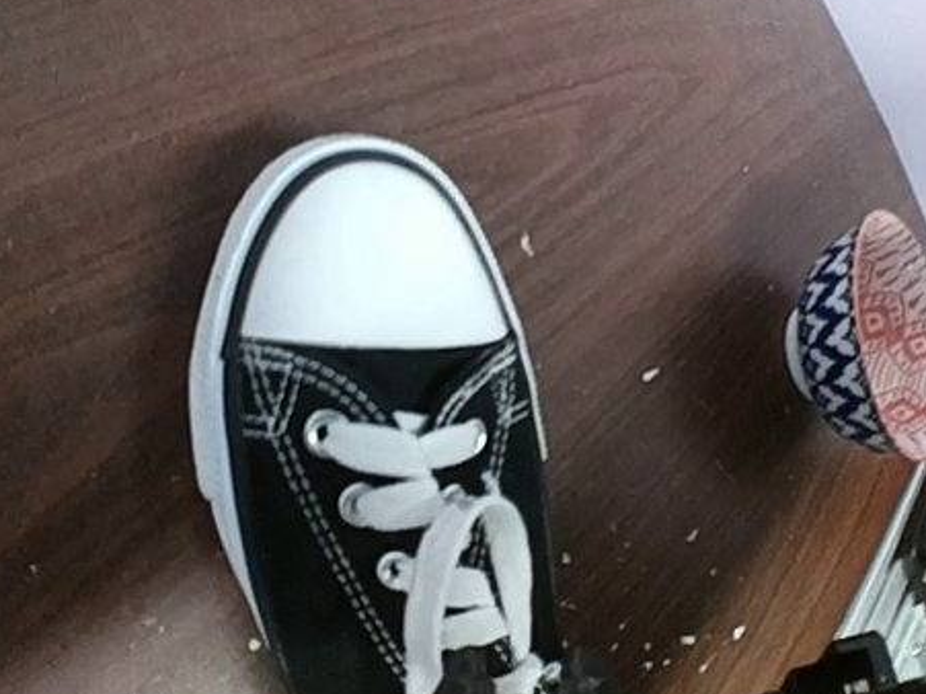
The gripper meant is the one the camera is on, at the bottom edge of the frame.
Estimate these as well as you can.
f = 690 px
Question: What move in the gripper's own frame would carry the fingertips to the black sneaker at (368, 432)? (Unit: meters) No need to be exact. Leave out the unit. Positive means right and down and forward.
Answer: (-0.03, -0.01, +0.05)

